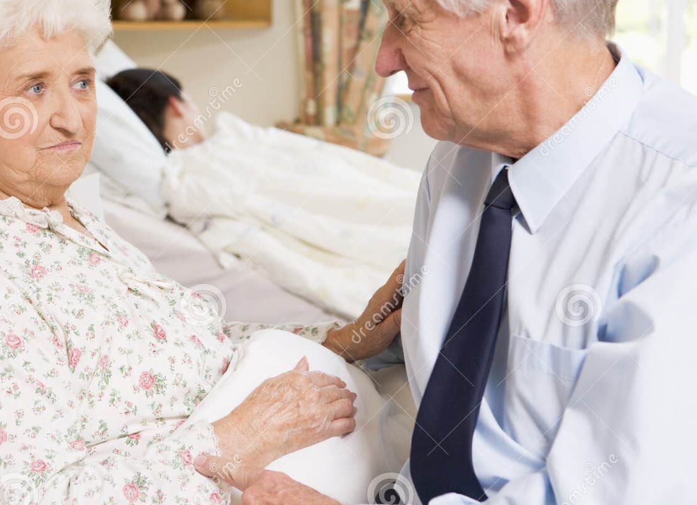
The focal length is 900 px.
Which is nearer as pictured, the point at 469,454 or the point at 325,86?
the point at 469,454

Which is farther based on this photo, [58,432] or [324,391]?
[324,391]

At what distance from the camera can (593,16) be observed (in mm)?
1063

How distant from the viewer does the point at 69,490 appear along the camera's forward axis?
1.00 m

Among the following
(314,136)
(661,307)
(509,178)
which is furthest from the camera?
(314,136)

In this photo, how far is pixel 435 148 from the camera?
1389 millimetres

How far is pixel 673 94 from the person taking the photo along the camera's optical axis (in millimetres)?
1098

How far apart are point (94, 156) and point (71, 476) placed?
163cm

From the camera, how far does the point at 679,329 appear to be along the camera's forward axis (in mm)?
896

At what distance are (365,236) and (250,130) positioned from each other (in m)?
0.98

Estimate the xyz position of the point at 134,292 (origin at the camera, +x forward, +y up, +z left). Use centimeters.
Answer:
(130, -6, 31)

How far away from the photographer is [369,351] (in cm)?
148

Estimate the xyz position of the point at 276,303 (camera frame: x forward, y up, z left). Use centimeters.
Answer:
(209, -12, 17)

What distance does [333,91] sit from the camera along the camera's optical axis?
4.46 m

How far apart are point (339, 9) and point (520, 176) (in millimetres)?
3469

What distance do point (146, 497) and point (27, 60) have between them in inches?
23.8

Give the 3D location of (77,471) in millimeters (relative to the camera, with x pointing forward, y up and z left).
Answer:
(1032, -252, 312)

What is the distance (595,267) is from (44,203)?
0.77 metres

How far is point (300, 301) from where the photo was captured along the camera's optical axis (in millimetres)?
2099

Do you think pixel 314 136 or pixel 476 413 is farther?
pixel 314 136

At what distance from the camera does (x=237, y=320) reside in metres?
2.04

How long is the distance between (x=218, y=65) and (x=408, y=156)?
1.08 meters

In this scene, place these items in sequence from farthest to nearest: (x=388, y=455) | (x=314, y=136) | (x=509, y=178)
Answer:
(x=314, y=136) > (x=388, y=455) > (x=509, y=178)
